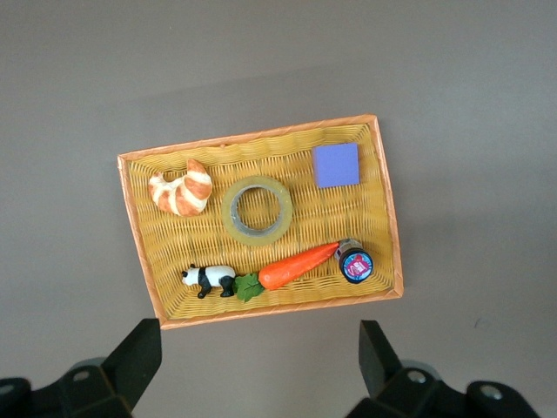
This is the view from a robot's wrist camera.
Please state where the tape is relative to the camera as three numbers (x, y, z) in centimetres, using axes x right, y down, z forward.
(-5.7, 3.4, 52.7)

